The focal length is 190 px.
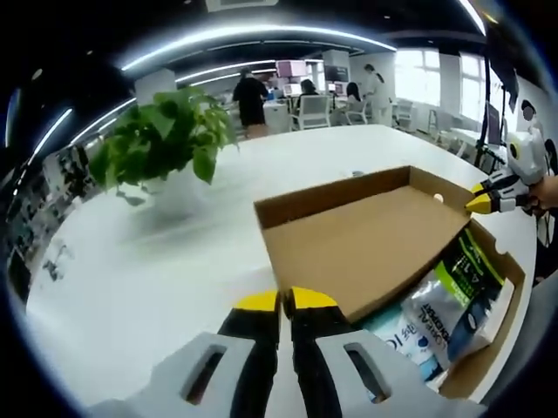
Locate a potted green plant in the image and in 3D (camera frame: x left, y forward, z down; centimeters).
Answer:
(166, 144), at (21.4, 26.5, -11.4)

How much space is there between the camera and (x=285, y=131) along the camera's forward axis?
2.846 m

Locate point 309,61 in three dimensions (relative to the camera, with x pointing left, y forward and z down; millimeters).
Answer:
(-775, 4673, -4877)

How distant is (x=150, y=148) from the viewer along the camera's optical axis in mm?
245

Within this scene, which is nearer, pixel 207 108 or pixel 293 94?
pixel 207 108

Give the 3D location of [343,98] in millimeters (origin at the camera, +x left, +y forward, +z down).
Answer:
(-1168, 3106, -2190)

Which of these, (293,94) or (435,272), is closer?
(435,272)

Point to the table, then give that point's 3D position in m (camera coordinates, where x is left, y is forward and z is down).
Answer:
(157, 279), at (0.233, 0.256, 0.129)

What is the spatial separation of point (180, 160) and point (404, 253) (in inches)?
15.11

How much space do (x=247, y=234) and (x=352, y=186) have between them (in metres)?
0.207

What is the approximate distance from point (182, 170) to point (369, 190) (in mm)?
350

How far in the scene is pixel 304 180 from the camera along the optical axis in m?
0.481

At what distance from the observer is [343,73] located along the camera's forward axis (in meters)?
2.950

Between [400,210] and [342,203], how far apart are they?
0.282 feet

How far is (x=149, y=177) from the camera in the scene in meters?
0.276

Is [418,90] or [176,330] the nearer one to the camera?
[176,330]

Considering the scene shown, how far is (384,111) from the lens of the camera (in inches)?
121.49

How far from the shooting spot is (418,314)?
0.133 meters

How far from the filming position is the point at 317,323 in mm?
71

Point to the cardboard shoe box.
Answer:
(514, 296)
